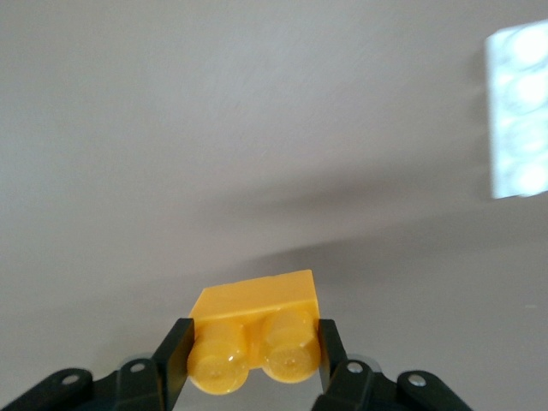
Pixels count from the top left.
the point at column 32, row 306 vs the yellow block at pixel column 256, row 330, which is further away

the point at column 32, row 306

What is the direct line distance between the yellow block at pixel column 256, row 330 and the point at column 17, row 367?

about 36.2cm

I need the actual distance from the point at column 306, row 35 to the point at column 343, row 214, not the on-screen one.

about 14.8cm

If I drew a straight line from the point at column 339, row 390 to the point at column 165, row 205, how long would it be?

about 24.2cm

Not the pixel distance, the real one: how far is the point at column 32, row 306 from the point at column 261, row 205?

about 26.4cm

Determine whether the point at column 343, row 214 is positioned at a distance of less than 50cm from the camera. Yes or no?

yes

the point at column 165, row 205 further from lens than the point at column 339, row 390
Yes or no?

yes

